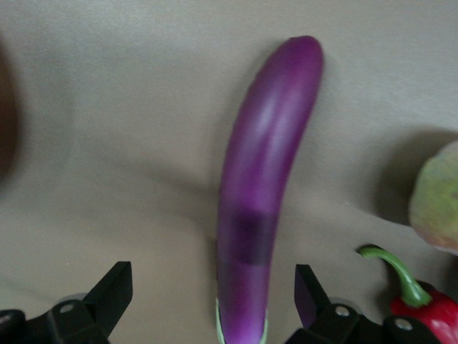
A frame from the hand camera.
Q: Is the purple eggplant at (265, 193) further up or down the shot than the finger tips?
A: The purple eggplant at (265, 193) is further up in the shot.
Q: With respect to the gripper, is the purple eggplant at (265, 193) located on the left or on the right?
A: Going by the photo, right.
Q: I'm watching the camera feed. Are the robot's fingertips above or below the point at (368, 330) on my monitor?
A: In the shot, the robot's fingertips are above the point at (368, 330).
